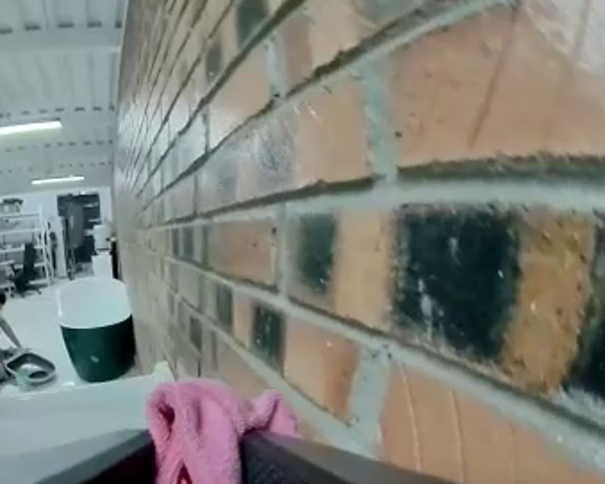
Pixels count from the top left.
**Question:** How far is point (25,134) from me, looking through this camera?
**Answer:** 2598 millimetres

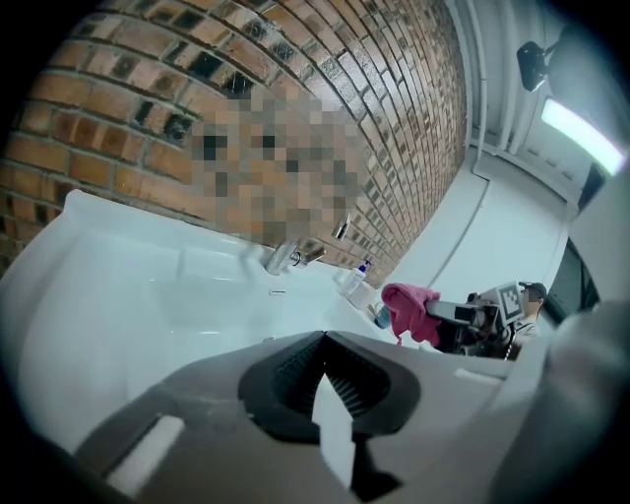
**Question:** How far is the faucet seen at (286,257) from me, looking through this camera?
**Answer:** 392 millimetres

